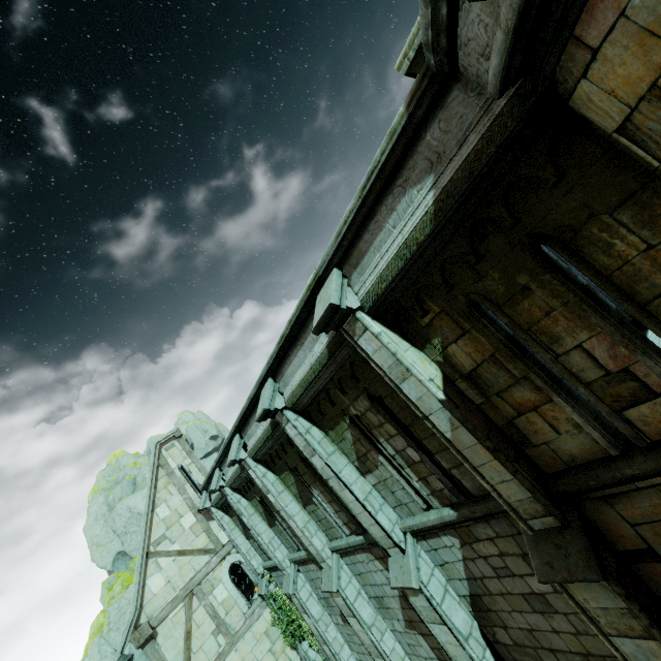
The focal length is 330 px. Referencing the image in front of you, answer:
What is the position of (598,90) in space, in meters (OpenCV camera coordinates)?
(2.08, -1.86, 2.56)

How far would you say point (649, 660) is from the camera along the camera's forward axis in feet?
12.7

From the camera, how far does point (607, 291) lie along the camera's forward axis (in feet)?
11.0

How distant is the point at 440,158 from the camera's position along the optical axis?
3.71 metres

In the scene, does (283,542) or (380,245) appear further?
(283,542)

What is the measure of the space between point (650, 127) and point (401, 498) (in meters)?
6.63

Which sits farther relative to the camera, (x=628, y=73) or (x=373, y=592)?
(x=373, y=592)

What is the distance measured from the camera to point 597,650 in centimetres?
487

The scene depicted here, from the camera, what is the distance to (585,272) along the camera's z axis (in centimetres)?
338

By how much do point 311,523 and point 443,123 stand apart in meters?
10.2

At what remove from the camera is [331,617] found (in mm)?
11586

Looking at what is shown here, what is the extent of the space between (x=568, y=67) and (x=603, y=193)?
1.14 metres

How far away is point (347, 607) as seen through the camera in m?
9.02

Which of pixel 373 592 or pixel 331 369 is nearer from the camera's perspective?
pixel 331 369

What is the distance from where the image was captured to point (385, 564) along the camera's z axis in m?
8.02

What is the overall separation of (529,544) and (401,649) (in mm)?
7101

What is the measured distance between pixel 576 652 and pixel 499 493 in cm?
310

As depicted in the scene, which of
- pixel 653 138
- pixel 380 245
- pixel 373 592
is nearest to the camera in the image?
pixel 653 138

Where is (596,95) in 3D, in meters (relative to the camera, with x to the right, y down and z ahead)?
(2.10, -1.86, 2.61)

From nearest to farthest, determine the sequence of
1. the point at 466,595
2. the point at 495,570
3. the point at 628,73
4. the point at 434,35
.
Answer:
the point at 628,73 → the point at 434,35 → the point at 495,570 → the point at 466,595

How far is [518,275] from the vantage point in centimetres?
379

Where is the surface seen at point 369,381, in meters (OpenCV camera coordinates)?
(0.70, 0.92, 5.94)

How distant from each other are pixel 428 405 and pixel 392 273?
1.99m
